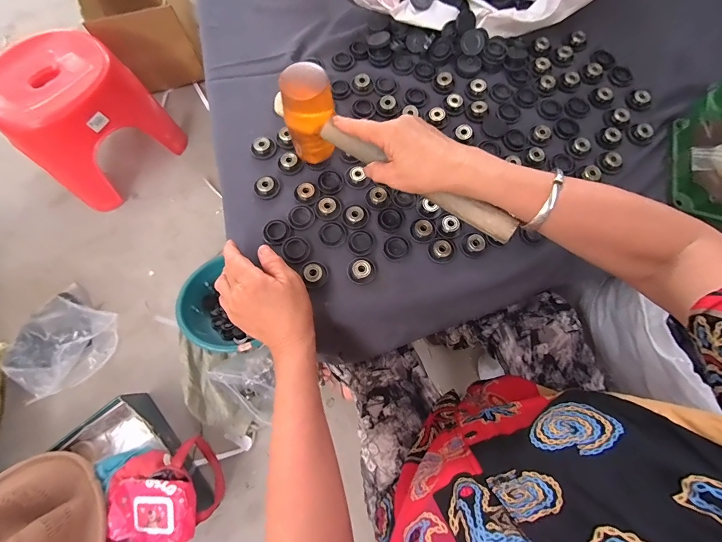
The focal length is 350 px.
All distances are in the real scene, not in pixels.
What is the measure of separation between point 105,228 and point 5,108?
31.6 centimetres

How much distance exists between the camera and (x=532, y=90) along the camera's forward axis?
1.658 ft

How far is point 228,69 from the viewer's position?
507 mm

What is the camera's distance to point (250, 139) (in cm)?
47.8

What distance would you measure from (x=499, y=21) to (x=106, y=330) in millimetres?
999

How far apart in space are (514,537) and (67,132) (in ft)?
3.689

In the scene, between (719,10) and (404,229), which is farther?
(719,10)

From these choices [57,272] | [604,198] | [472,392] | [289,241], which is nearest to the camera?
[604,198]

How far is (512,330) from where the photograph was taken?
519 millimetres

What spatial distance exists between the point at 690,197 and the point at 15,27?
1993mm

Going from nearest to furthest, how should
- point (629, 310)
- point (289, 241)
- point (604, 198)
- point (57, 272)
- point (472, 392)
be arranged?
point (604, 198) → point (289, 241) → point (629, 310) → point (472, 392) → point (57, 272)

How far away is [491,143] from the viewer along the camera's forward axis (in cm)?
47.6

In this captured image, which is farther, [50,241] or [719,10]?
[50,241]

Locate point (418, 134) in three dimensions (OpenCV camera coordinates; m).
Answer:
(0.055, -0.131, 0.336)

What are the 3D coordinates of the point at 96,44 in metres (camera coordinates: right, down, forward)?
(-0.622, -0.531, 0.823)

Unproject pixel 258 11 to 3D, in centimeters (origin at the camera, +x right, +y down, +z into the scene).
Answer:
(-15.6, -39.4, 53.4)

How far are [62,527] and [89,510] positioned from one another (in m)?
0.049

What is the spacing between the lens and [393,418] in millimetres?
467

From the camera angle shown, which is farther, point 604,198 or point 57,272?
point 57,272

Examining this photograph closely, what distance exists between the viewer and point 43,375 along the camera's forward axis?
0.807m

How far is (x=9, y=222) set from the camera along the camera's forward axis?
38.67 inches

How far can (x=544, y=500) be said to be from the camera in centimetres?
25.0

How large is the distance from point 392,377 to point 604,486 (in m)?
0.271
